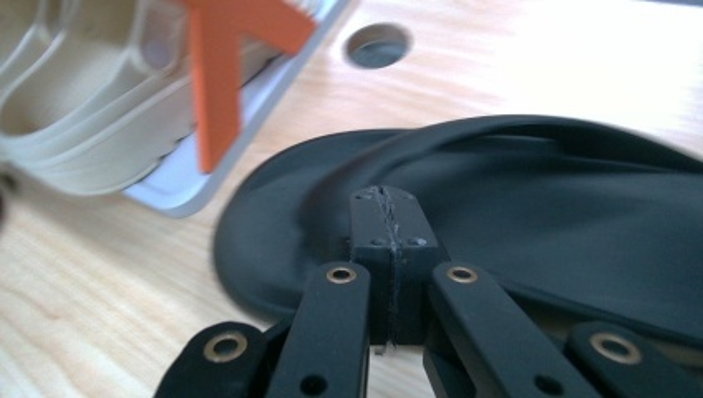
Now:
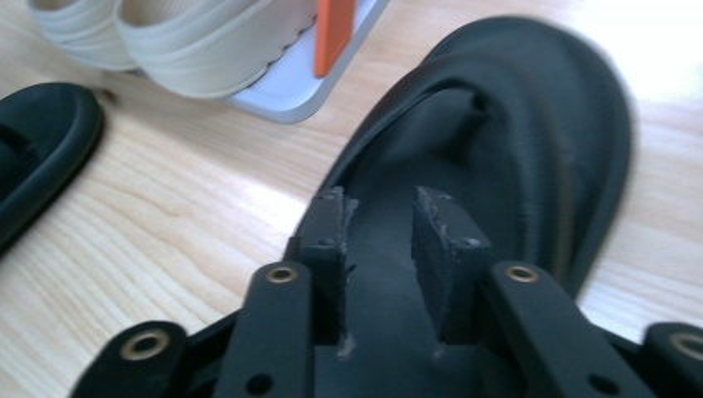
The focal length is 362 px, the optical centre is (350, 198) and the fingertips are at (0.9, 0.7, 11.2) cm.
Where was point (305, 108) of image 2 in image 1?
[191, 205]
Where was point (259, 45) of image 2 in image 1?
[146, 143]
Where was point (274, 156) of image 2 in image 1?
[160, 253]
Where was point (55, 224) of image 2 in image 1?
out of view
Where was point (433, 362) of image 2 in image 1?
out of view
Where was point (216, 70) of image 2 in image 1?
[101, 171]
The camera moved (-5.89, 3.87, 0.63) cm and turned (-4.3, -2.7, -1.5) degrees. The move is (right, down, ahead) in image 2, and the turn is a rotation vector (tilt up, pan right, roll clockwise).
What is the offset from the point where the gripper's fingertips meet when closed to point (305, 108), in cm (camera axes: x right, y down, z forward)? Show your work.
In image 1: (191, 205)
Lens distortion: small
With the camera's turn undone = (191, 205) rotated by (4.3, 2.7, 1.5) degrees = (211, 174)
Disparity in x = 211 - 305 = -94 px
Pixels from centre = 211 - 350 = -139 px
Depth = (focal length * move right - pixels from centre * move ahead) / disparity = (362 * (-5.89) - (-139) * 0.63) / (-94) = (-2132.18 - (-87.57)) / (-94) = -2044.61 / (-94) = 21.8 cm
Right of the camera = (x - centre x) * depth / focal length = (305 - 350) * 21.8 / 362 = -2.7 cm
Down from the camera = (y - centre y) * depth / focal length = (108 - 198) * 21.8 / 362 = -5.4 cm
Offset = (right, down, depth) - fingertips = (-2.7, -5.4, 21.8) - (0.9, 0.7, 11.2) = (-3.6, -6.1, 10.6) cm
Between the fingers? no
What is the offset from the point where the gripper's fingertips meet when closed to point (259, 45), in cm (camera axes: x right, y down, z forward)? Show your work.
In image 1: (146, 143)
Lens distortion: small
With the camera's turn undone = (146, 143) rotated by (4.3, 2.7, 1.5) degrees = (167, 111)
Disparity in x = 167 - 259 = -92 px
Pixels from centre = 167 - 350 = -183 px
Depth = (focal length * move right - pixels from centre * move ahead) / disparity = (362 * (-5.89) - (-183) * 0.63) / (-92) = (-2132.18 - (-115.29)) / (-92) = -2016.89 / (-92) = 21.9 cm
Right of the camera = (x - centre x) * depth / focal length = (259 - 350) * 21.9 / 362 = -5.5 cm
Down from the camera = (y - centre y) * depth / focal length = (45 - 198) * 21.9 / 362 = -9.3 cm
Offset = (right, down, depth) - fingertips = (-5.5, -9.3, 21.9) - (0.9, 0.7, 11.2) = (-6.4, -10.0, 10.7) cm
Between the fingers? no
